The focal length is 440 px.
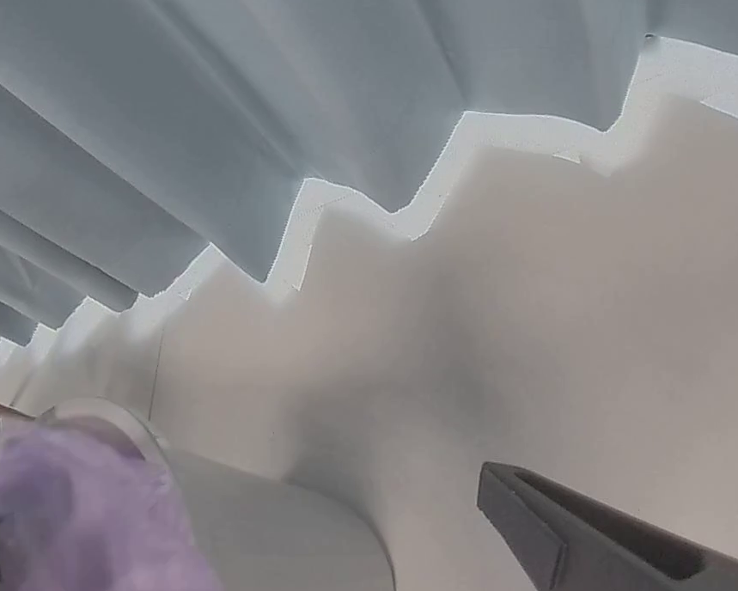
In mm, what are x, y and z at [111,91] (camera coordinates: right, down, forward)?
(-204, -166, 297)

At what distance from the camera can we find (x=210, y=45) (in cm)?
33.4

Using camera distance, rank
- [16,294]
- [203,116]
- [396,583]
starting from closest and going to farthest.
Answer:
[396,583] → [203,116] → [16,294]

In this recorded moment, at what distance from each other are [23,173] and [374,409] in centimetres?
42.9

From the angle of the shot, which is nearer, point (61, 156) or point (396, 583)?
point (396, 583)

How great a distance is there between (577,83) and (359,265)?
266 mm

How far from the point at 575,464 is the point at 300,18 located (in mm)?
361

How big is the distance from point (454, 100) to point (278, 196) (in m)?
0.214

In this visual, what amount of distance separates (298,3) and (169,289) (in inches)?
18.11

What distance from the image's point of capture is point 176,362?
528mm

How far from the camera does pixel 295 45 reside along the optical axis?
27.5 cm

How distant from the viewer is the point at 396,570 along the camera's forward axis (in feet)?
1.063

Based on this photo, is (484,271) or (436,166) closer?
(484,271)

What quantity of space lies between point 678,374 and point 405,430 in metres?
0.213

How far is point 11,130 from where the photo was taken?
33.4 centimetres

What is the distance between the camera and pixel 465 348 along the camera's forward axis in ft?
1.240

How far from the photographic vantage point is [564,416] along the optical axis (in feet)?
1.053

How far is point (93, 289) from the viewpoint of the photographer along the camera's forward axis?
519 millimetres

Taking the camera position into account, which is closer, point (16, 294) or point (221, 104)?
point (221, 104)

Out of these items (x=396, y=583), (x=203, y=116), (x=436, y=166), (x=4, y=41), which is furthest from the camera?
(x=436, y=166)

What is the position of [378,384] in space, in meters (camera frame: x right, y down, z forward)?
(0.010, 0.079, 0.401)

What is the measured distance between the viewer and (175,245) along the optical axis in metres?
0.533

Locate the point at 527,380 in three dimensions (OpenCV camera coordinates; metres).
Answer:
(0.124, 0.066, 0.344)
